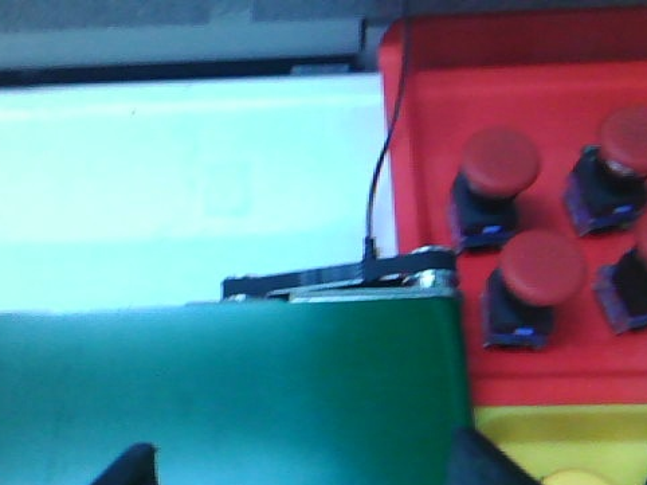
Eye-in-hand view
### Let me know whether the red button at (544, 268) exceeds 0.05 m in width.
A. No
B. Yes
A.

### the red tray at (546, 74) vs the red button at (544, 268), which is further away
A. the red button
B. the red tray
B.

